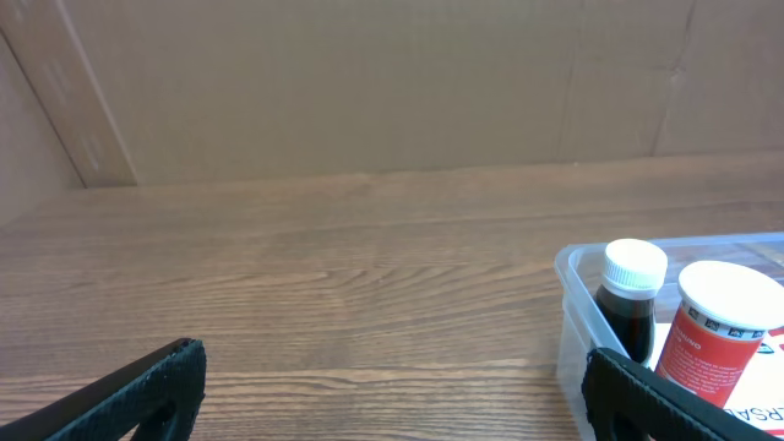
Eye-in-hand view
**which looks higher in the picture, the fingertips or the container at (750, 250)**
the container at (750, 250)

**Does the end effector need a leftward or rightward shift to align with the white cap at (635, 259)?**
right

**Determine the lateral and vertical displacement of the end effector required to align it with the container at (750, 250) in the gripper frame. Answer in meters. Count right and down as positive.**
[0.223, 0.052]

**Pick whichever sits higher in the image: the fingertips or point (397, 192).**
point (397, 192)

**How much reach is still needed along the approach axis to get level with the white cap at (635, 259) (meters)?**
0.107

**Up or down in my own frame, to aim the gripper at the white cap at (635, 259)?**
down

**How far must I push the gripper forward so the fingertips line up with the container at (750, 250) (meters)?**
0.143

